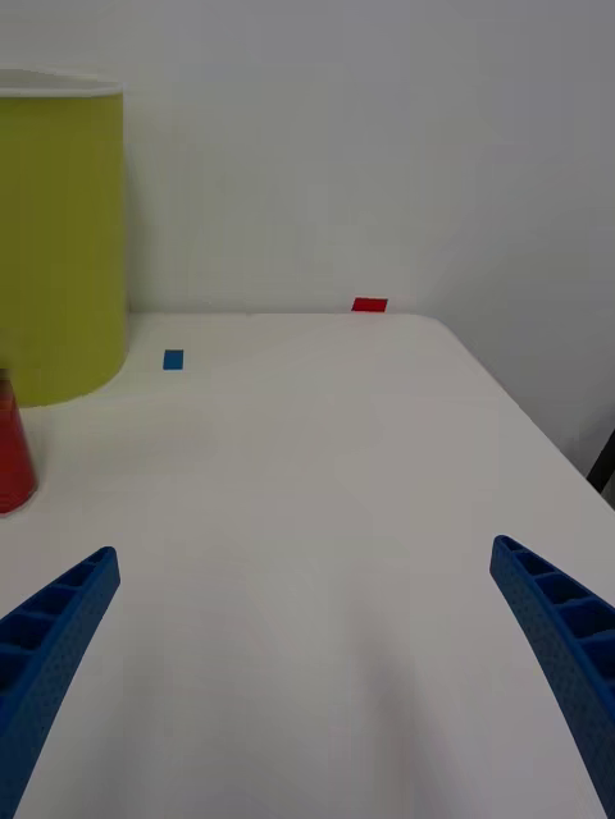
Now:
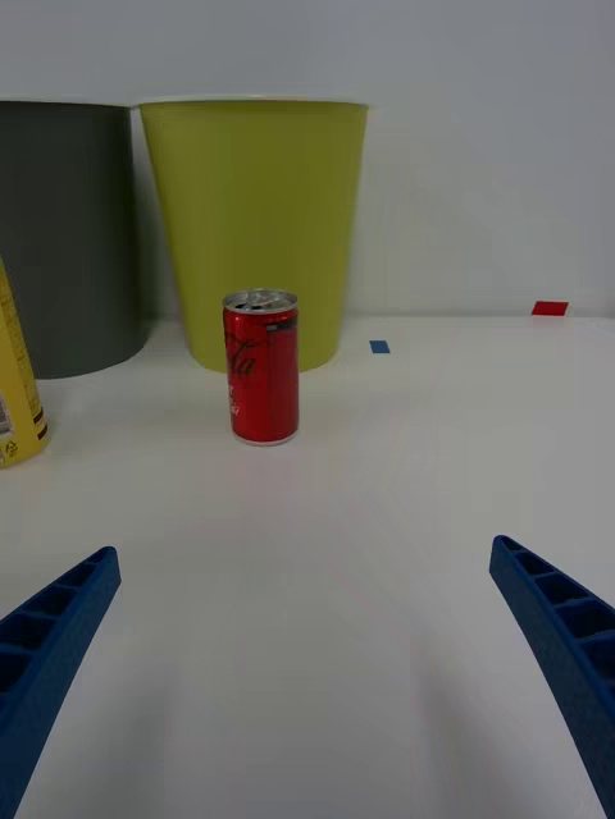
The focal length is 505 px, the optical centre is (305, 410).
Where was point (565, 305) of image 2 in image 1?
[385, 302]
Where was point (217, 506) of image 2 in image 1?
out of view
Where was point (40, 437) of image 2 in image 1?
out of view
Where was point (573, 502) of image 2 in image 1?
[316, 579]
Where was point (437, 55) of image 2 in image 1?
[226, 18]
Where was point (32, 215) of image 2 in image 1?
out of view
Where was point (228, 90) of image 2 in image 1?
out of view
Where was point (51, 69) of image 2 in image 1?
out of view
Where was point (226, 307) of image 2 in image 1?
out of view
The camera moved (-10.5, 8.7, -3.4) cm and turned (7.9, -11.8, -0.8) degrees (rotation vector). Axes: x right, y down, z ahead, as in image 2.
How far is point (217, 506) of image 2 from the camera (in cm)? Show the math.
Same point in image 1: out of view, so can't triangulate
Estimated depth ~ 31.3 cm
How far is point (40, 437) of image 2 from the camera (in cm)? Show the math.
Same point in image 1: out of view, so can't triangulate
Estimated depth ~ 35.6 cm
